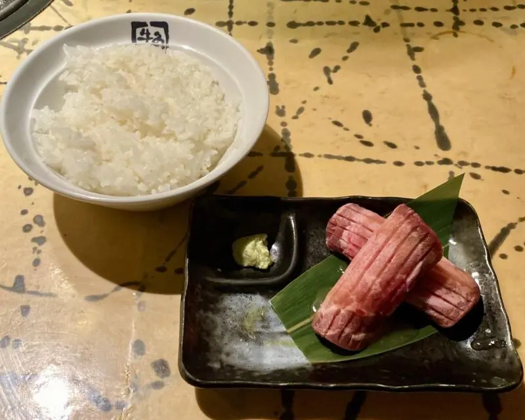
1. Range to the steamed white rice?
45.0 cm
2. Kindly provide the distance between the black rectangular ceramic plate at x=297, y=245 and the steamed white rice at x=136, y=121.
12.3 cm
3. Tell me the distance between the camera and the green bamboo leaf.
45.0 cm
